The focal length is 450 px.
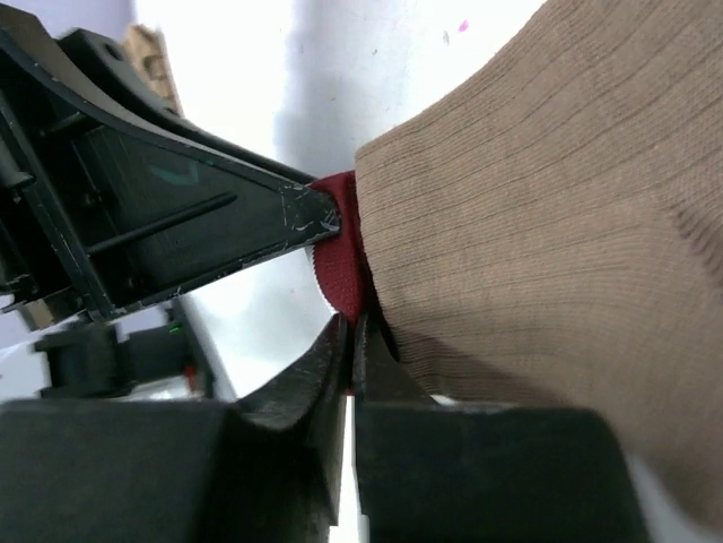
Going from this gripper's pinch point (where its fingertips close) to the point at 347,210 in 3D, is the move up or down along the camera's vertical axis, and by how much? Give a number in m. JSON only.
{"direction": "up", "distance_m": 0.038}

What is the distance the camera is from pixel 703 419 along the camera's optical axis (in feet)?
0.248

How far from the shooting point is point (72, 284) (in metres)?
0.142

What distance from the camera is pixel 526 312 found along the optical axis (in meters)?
0.106

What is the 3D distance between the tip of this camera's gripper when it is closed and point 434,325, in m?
0.030

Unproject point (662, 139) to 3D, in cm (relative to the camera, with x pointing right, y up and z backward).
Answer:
(5.2, 2.3, -7.8)

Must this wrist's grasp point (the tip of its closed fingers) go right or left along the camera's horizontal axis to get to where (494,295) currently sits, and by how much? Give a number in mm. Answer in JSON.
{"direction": "right", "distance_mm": 37}

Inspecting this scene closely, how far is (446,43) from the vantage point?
11.9 centimetres

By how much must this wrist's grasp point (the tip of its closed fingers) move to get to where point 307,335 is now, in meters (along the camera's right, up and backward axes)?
(-0.027, -0.016, -0.081)

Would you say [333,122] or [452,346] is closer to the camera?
[452,346]

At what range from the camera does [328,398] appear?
8.9 centimetres

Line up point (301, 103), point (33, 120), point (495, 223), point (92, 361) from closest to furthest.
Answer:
point (495, 223) < point (33, 120) < point (301, 103) < point (92, 361)

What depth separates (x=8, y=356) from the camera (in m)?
0.404

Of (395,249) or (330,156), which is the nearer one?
(395,249)

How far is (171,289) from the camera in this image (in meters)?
0.147

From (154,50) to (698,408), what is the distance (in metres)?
0.504

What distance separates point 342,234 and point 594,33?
0.089 metres

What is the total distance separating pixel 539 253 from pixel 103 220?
13.5 cm

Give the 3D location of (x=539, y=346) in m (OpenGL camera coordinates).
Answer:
(0.040, -0.018, -0.105)

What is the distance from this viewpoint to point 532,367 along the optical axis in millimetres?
108

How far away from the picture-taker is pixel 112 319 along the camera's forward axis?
144 millimetres

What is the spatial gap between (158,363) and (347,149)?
0.407 m

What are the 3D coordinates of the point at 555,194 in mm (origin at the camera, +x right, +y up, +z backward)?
(41, 17, -97)

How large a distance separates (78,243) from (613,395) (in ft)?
0.497

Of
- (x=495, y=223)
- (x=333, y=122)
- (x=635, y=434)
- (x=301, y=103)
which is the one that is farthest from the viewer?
(x=301, y=103)

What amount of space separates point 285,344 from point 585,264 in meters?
0.199

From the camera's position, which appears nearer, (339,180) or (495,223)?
(495,223)
